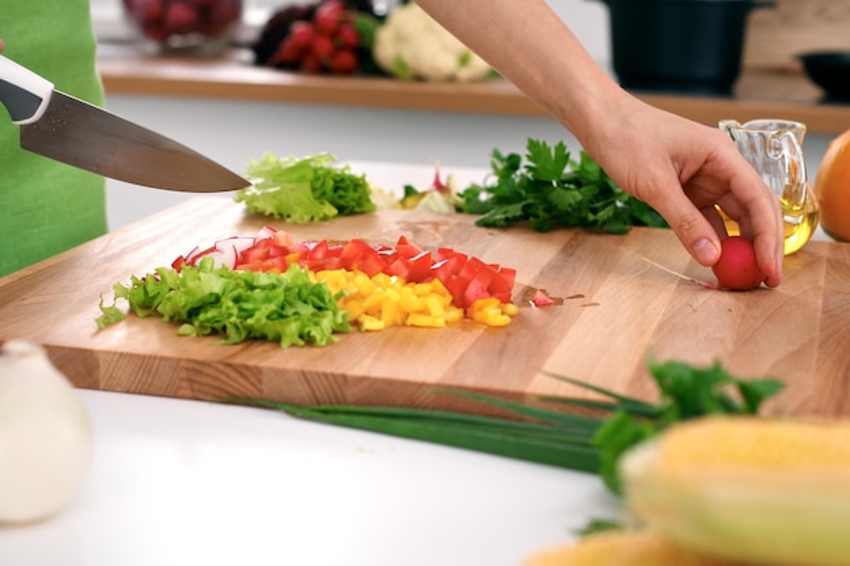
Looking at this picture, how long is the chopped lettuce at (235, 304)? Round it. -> I make the chopped lettuce at (235, 304) about 0.14m.
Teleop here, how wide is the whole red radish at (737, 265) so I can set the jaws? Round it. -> Approximately 0.03m.
